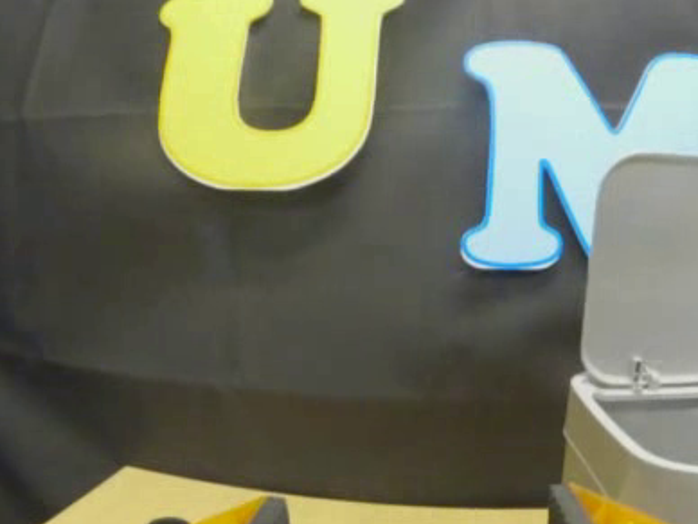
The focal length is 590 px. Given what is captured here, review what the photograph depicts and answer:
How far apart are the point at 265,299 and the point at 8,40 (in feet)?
2.414

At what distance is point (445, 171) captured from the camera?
74.5 centimetres

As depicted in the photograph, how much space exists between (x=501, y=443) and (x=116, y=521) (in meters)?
0.566

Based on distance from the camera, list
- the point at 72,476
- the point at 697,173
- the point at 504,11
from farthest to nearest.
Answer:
the point at 72,476 > the point at 504,11 > the point at 697,173

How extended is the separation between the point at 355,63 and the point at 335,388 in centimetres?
51.4

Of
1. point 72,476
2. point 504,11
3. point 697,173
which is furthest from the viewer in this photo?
point 72,476

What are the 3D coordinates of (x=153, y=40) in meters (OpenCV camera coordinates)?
(-0.315, -0.388, 0.807)

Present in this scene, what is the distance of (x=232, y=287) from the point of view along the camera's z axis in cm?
80.6

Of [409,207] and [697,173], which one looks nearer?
[697,173]

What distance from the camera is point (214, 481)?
857mm

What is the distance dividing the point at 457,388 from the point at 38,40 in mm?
954

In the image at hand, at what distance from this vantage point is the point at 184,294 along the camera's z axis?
82.0 centimetres

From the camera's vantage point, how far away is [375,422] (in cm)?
79.3

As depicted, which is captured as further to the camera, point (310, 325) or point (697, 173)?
point (310, 325)

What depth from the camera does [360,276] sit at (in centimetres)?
77.4

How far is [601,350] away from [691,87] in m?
0.469

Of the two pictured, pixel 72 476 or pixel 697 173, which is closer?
pixel 697 173

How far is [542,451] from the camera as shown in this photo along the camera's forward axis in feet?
2.476

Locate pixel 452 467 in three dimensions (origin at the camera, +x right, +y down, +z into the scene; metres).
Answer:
(0.144, 0.342, 0.782)

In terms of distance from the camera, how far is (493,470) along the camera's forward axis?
77.2 centimetres

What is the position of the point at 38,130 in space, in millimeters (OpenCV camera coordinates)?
(-529, -243, 848)

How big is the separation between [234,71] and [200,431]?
615mm

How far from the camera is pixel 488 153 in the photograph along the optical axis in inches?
28.85
